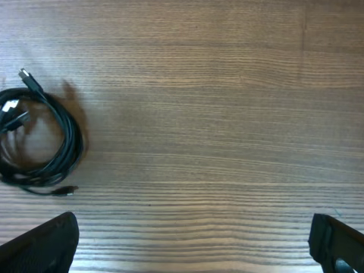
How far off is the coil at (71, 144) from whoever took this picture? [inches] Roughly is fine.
~12 in

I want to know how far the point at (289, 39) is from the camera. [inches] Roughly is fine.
~12 in

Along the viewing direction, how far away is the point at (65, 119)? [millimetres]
~310 mm

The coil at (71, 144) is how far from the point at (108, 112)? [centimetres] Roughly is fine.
~6 cm

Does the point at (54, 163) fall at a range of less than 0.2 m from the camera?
no

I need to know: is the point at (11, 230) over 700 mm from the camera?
no

